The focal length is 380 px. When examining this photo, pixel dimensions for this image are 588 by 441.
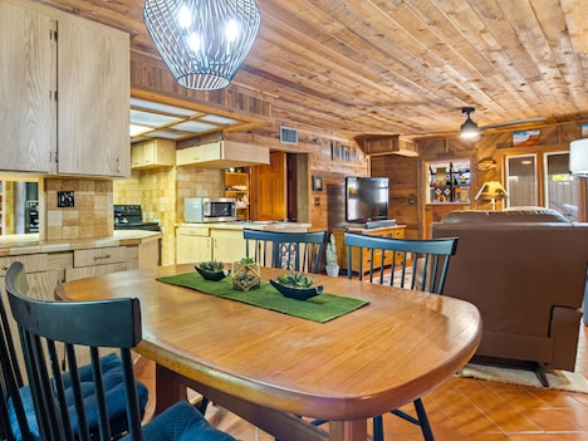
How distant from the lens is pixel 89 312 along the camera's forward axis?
556mm

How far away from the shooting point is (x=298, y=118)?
214 inches

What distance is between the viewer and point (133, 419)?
581 millimetres

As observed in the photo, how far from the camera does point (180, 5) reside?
51.9 inches

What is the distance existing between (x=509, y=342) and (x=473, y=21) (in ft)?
7.29

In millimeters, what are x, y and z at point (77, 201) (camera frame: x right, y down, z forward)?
(-1681, -146, 2771)

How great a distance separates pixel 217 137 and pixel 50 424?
14.1ft

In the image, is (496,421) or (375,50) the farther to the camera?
(375,50)

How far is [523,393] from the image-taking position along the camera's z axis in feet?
8.18

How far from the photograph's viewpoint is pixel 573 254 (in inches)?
96.3

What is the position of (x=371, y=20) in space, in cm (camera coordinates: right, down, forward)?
(53, -139, 265)

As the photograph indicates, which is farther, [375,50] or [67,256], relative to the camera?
[375,50]

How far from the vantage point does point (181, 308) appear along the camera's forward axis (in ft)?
4.10

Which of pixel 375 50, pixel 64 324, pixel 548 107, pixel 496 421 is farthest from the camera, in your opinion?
pixel 548 107

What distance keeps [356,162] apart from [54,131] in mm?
5611

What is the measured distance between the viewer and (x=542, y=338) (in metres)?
2.59

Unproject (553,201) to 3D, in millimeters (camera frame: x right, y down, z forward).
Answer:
(4194, -321, 6625)

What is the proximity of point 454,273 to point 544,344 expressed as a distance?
2.20 feet

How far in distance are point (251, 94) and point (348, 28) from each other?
5.07 ft

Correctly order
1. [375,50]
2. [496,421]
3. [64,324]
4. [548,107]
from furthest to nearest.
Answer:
[548,107], [375,50], [496,421], [64,324]

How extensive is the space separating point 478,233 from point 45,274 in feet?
8.93

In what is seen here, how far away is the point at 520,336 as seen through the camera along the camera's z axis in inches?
104

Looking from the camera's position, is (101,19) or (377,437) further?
(101,19)
